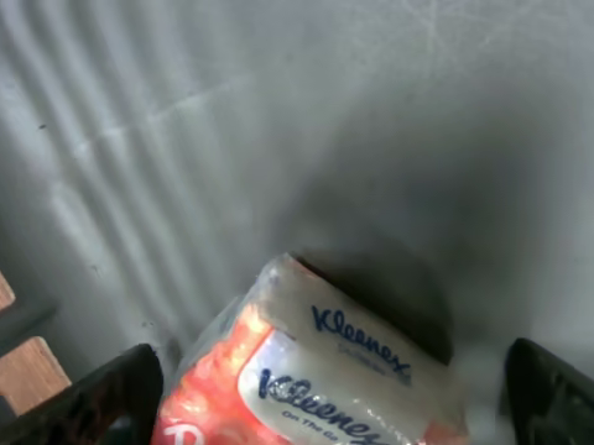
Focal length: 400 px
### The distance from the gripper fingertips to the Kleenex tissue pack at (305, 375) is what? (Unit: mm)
25 mm

